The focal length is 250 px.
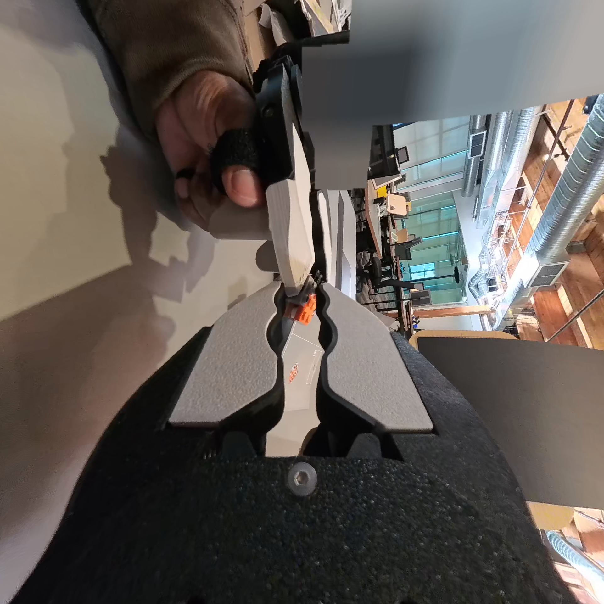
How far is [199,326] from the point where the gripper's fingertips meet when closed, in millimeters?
123

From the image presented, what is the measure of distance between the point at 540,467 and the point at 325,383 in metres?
0.62

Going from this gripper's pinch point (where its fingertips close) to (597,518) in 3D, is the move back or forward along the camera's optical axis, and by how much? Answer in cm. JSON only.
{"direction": "forward", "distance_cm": 344.5}

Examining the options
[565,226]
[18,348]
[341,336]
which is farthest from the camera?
[565,226]

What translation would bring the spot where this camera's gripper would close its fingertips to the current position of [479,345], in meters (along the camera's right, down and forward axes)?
(0.387, 0.104, 0.409)

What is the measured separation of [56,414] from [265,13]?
1.823 feet

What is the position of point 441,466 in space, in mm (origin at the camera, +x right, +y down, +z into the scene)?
(31, 36, 56)

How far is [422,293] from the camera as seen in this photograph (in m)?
3.95

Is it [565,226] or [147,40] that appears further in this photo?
[565,226]

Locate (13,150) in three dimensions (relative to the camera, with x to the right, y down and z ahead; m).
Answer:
(-0.146, -0.077, 0.128)

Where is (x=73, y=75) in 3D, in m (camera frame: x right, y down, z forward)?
(-0.141, -0.140, 0.157)

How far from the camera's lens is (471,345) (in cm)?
55.6

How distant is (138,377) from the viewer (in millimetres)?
172

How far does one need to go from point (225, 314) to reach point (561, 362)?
28.53 inches

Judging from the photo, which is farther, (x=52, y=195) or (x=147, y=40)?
(x=147, y=40)

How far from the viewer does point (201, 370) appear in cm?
7.7

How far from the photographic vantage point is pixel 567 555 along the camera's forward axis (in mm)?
3678

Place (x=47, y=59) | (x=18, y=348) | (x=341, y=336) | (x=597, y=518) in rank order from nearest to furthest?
1. (x=341, y=336)
2. (x=18, y=348)
3. (x=47, y=59)
4. (x=597, y=518)

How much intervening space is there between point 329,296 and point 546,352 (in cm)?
66.9

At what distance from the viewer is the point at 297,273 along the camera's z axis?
12.9cm

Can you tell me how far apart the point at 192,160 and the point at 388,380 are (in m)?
0.20

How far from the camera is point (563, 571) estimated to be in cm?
359.5

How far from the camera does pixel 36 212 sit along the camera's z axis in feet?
0.44

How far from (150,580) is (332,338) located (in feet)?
0.23

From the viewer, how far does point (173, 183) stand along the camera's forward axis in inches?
8.52

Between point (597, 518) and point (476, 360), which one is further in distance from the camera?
point (597, 518)

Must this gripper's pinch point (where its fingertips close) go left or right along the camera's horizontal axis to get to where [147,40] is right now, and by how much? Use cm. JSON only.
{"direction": "left", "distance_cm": 10.0}
